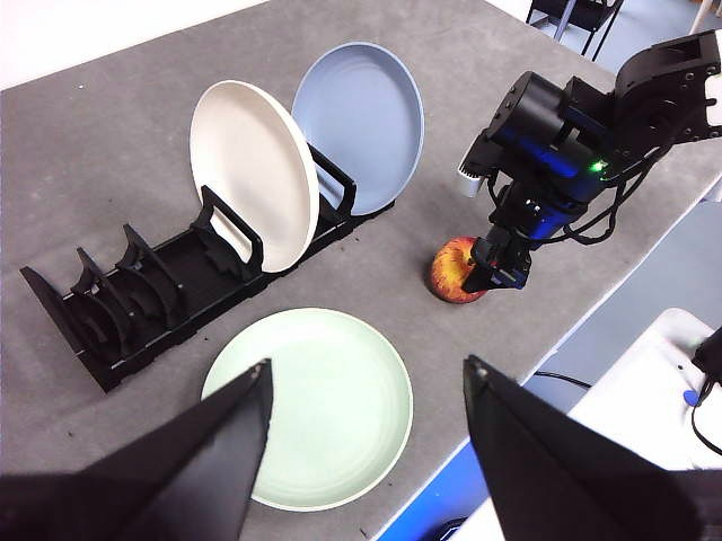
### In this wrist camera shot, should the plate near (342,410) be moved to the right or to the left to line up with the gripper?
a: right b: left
a

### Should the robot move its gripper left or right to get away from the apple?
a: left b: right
a

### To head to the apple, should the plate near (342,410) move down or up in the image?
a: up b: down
a

